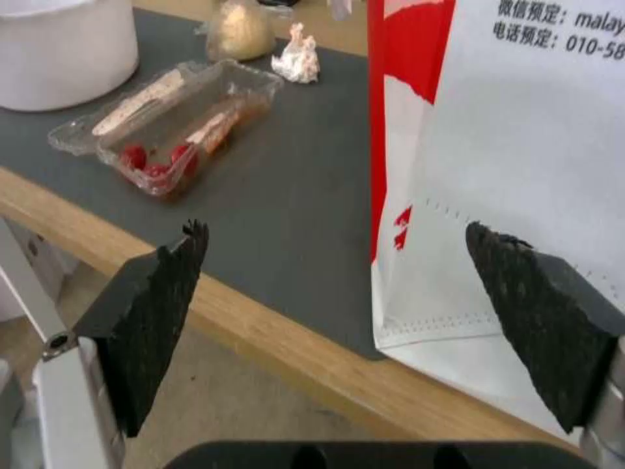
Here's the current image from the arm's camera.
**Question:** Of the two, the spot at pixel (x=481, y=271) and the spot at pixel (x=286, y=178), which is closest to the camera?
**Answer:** spot at pixel (x=481, y=271)

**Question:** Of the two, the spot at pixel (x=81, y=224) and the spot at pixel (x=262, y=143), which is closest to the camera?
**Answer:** spot at pixel (x=81, y=224)

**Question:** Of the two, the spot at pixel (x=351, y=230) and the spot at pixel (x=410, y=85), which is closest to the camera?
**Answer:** spot at pixel (x=410, y=85)

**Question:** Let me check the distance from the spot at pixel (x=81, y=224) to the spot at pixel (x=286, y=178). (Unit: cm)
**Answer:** 20.0

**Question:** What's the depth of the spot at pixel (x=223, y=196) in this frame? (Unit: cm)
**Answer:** 31.9

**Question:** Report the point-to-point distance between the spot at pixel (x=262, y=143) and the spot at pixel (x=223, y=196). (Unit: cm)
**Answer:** 8.1

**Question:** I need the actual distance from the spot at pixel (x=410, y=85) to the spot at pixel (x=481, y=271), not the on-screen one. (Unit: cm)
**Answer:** 7.5

